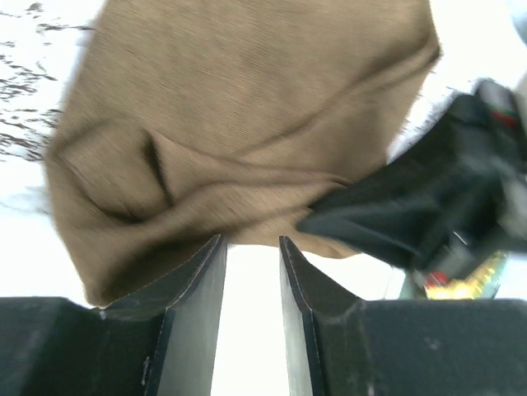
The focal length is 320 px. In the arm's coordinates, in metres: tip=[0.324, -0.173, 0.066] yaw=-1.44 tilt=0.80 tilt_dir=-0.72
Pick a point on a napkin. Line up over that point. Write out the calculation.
Napkin: pixel (247, 107)
Spot straight below the gripper: (216, 218)
Gap right in the image ≈ 0.032 m
Gap up in the image ≈ 0.054 m
Image right, in the arm's axes = (cos(yaw), sin(yaw)) = (cos(-1.44), sin(-1.44)) = (0.130, -0.991)
Image up, in the arm's axes = (-sin(yaw), cos(yaw)) = (0.991, 0.130)
Move = gap right × image right + gap up × image up = 0.032 × (0.130, -0.991) + 0.054 × (0.991, 0.130) = (0.058, -0.025) m
New position = tip + move = (0.324, -0.173) + (0.058, -0.025) = (0.382, -0.198) m
Distance to move = √(0.058² + (-0.025)²) = 0.063 m
Already lined up (within 0.02 m)? 0.063 ≥ 0.02, so no
